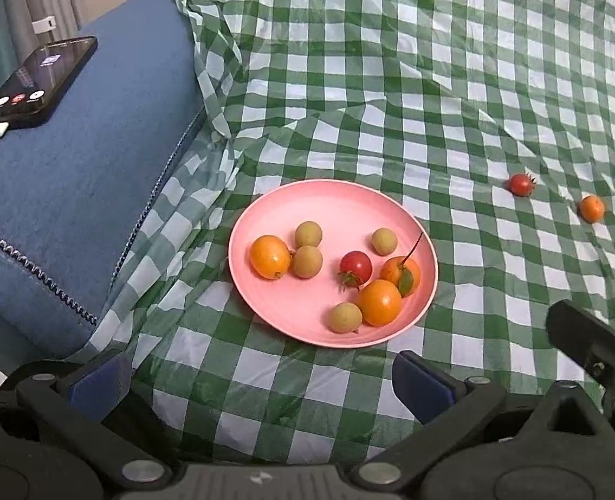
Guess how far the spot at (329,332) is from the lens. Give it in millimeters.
338 mm
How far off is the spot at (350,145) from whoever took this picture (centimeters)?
51.5 cm
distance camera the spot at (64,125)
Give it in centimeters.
27.3 cm
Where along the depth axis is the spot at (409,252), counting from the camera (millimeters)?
354 mm
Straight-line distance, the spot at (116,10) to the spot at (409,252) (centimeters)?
49.9 cm
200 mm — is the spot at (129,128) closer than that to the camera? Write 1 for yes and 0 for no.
0
